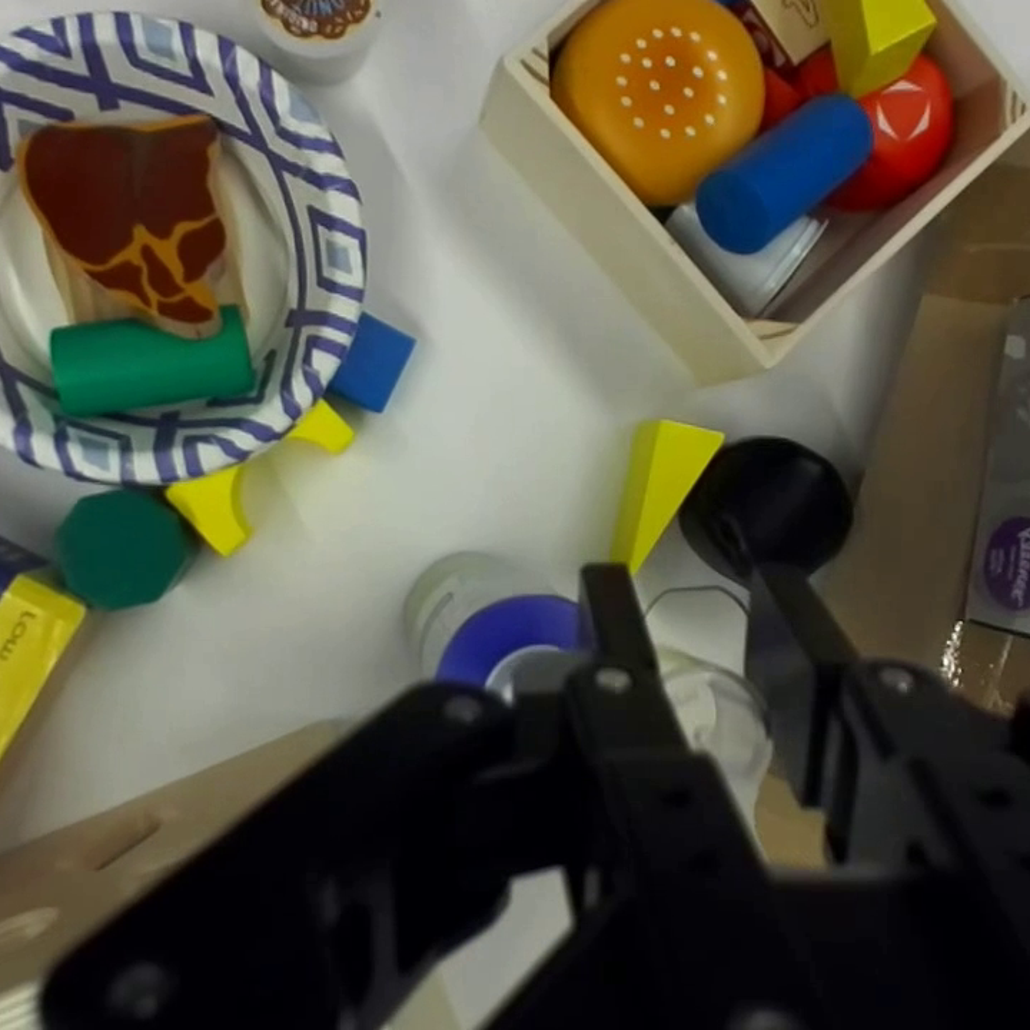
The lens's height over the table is 15.5in.
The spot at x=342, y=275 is 1.6in above the table.
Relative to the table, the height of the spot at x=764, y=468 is 1.6in.
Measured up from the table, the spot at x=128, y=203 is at 1.3in.
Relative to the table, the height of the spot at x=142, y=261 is 1.7in.
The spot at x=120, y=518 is 1.8in above the table.
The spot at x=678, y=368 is 0.0in above the table.
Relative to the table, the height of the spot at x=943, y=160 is 1.4in.
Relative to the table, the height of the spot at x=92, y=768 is 0.0in.
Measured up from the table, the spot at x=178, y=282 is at 1.8in.
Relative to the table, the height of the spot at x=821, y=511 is 1.7in.
